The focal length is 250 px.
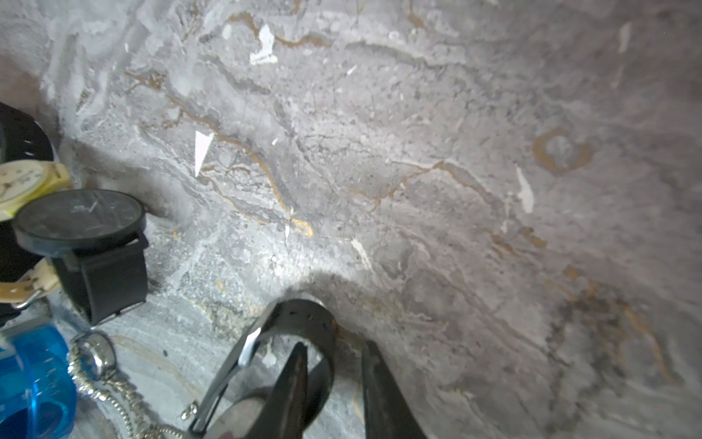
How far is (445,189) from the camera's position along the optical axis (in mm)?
82

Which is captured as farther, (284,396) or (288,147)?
(288,147)

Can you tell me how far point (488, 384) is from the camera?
84mm

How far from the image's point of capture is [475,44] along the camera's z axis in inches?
2.92

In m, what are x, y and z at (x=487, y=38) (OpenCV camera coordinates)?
(0.045, -0.050, 0.073)

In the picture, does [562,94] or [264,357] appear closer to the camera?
[562,94]

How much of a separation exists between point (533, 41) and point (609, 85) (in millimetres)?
22

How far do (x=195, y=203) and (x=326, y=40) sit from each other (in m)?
0.09

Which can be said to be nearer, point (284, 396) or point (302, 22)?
point (284, 396)

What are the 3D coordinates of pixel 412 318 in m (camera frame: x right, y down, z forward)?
(0.028, 0.035, 0.090)

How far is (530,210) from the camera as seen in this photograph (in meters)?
0.07

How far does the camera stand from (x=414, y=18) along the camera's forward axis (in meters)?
0.08

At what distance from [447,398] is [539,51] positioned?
10.9 cm

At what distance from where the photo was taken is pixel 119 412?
15.6cm

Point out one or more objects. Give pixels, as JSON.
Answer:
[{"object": "translucent blue plastic watch", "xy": [34, 376]}, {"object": "smooth rubbery strap", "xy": [300, 312]}, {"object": "fine silver chain-link bracelet watch", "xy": [95, 354]}]

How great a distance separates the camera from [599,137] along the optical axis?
0.223ft

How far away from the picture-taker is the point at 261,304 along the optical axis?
11.1 centimetres

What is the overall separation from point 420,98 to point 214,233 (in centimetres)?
10.1
